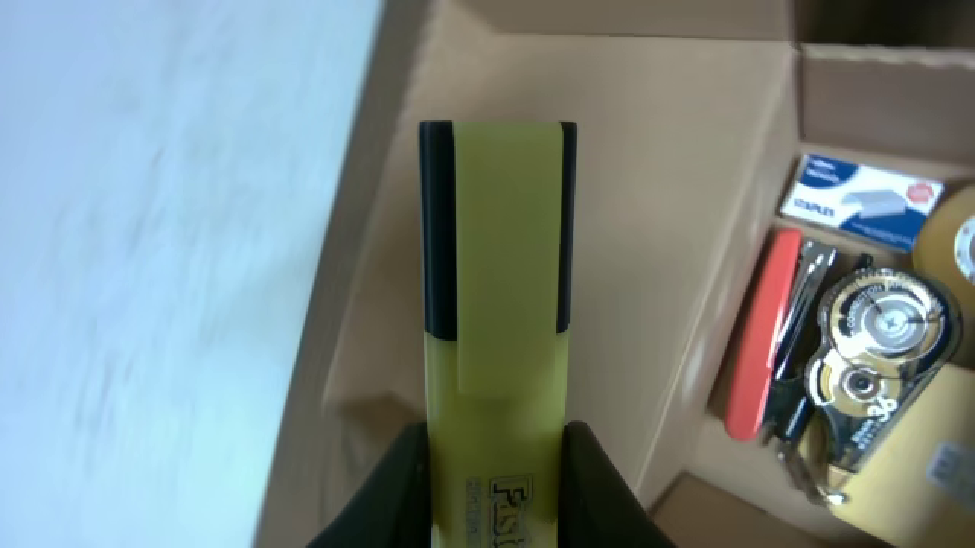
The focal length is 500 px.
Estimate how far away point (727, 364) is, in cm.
24.8
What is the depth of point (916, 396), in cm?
20.0
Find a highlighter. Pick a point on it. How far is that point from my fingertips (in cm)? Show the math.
Where the fingertips would meet: pixel (486, 449), depth: about 9.5 cm
Highlighter: pixel (495, 166), depth: about 7.1 cm
Ahead = object depth - fingertip depth = 7.1 - 9.5 = -2.4 cm
Right of the fingertips: about 0.2 cm
Down from the fingertips: about -4.9 cm
Distance = sqrt(ahead^2 + right^2 + down^2) = sqrt((-2.4)^2 + 0.2^2 + (-4.9)^2) = 5.5 cm
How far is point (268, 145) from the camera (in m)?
0.386
